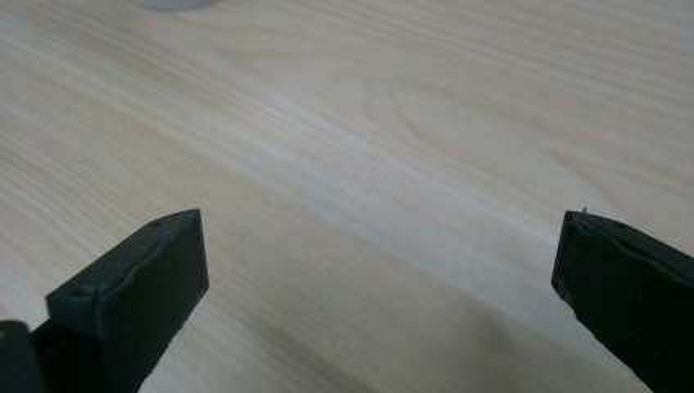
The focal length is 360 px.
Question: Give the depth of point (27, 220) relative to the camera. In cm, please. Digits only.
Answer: 13.8

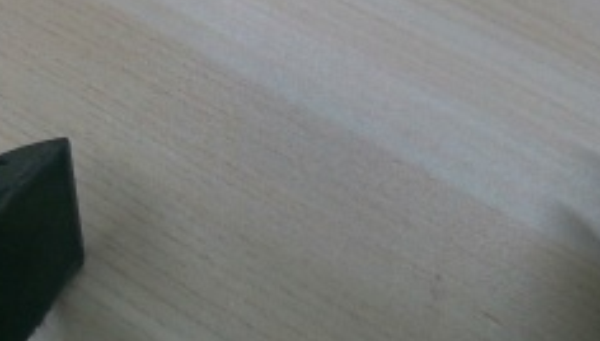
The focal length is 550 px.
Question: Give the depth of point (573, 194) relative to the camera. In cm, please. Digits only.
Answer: 10.5

